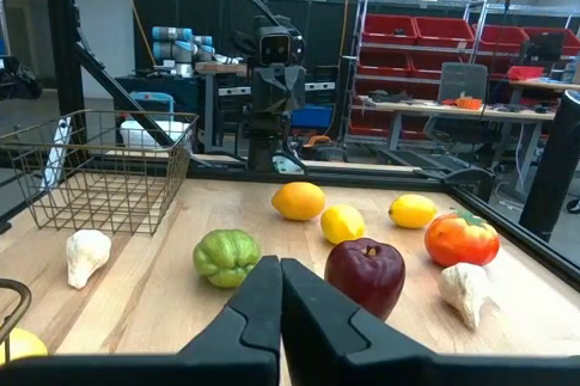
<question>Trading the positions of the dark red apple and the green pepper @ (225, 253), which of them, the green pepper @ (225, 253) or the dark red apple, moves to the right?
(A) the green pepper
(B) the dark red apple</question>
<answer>A</answer>
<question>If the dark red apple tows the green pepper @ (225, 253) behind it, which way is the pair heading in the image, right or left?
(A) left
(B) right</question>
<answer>B</answer>
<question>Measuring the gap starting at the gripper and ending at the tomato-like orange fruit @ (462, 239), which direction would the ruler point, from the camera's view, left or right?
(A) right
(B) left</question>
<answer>A</answer>
